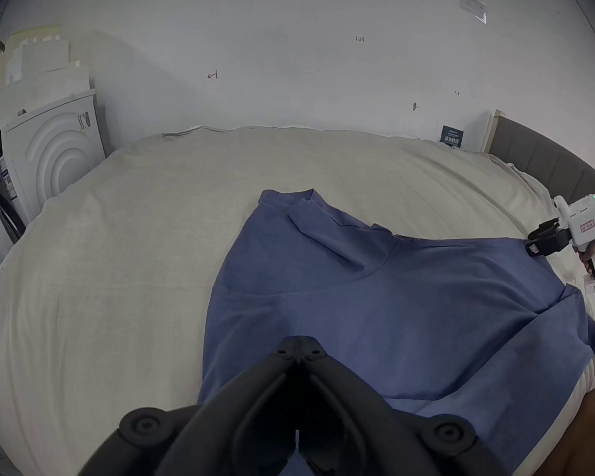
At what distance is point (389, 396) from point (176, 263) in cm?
27.0

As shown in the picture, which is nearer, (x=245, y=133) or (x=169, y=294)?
(x=169, y=294)

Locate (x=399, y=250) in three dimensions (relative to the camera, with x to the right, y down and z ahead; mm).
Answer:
(132, 16, 265)

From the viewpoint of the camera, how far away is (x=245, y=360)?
157mm

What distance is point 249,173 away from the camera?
1.464ft

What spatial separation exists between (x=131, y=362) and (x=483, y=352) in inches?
13.85

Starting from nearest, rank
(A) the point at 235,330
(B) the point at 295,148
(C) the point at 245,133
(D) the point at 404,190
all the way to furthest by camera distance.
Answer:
(A) the point at 235,330 < (D) the point at 404,190 < (B) the point at 295,148 < (C) the point at 245,133

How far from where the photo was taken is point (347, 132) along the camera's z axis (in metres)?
0.839

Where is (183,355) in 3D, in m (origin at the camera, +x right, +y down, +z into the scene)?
(-0.105, 0.105, 0.164)

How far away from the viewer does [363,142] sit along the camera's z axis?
2.340 ft

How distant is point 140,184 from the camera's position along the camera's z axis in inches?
16.32

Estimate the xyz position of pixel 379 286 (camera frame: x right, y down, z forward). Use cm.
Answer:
(9.0, 5.2, 22.5)

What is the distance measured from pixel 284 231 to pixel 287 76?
878mm

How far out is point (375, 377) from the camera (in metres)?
0.152

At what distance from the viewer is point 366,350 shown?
0.561ft

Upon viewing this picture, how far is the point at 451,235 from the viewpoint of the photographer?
12.43 inches

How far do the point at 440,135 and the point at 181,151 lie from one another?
4.218 ft

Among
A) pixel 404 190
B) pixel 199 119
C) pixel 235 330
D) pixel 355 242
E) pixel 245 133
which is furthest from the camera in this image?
pixel 199 119

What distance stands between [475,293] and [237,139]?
0.732 meters

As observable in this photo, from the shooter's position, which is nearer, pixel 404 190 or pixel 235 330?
pixel 235 330

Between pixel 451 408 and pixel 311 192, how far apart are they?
34.2cm

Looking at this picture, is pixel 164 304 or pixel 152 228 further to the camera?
pixel 152 228

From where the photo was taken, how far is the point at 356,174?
46.9 centimetres
